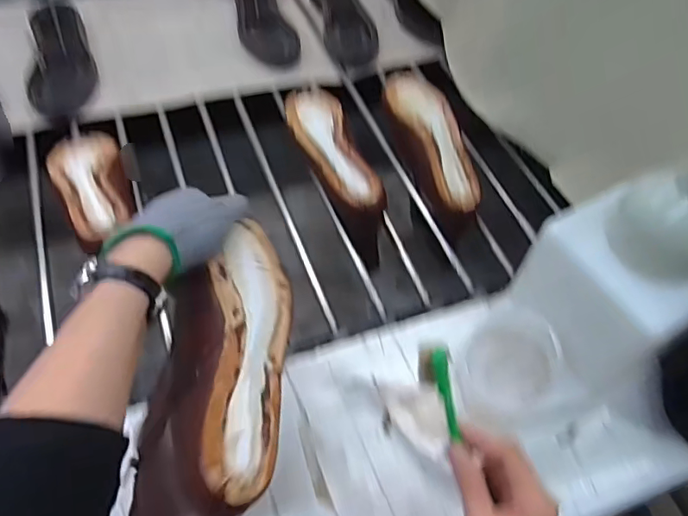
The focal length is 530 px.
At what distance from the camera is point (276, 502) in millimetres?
475

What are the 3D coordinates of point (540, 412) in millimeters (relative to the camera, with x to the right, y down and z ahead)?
(186, 146, 491)

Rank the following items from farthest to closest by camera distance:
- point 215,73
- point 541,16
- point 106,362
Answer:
point 215,73 > point 541,16 > point 106,362

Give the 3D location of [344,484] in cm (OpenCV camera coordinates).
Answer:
(0.2, 20.4, 48.4)

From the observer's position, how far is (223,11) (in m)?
0.965

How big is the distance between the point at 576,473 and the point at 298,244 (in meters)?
0.401

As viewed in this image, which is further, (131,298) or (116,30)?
(116,30)

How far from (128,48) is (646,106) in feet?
2.622

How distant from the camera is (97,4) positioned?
0.974 m

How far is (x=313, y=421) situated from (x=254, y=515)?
0.093 m

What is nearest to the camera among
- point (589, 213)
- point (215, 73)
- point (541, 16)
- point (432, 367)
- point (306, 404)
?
point (432, 367)

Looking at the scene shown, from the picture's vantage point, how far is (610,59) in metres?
0.514

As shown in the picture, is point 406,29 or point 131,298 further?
point 406,29

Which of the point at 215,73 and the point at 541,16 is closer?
the point at 541,16

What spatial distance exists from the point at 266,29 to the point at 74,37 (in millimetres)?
304

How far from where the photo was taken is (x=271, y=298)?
0.434 m

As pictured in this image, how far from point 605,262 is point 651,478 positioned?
22.4 cm

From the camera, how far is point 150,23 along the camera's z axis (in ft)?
3.129

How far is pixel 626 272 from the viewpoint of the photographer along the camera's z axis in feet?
1.400

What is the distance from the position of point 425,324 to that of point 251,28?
0.611m

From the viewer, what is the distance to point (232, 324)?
39.8 cm

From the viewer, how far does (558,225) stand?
1.488 feet

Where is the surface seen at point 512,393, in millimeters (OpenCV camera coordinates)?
(160, 128, 494)
